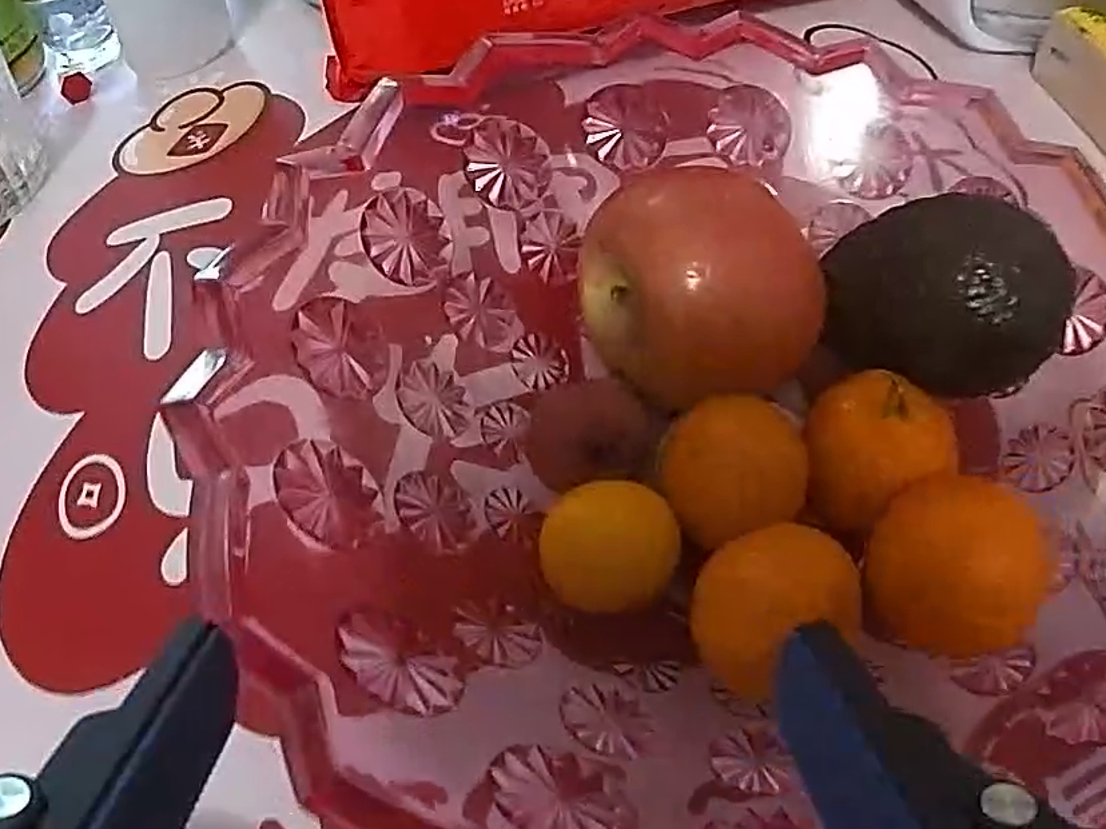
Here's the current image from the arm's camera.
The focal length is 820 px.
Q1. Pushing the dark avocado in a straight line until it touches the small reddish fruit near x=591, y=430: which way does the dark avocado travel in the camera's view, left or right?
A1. left

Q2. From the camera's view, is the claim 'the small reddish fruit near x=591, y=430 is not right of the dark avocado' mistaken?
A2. no

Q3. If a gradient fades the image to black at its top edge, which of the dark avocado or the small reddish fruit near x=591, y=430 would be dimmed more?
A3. the dark avocado

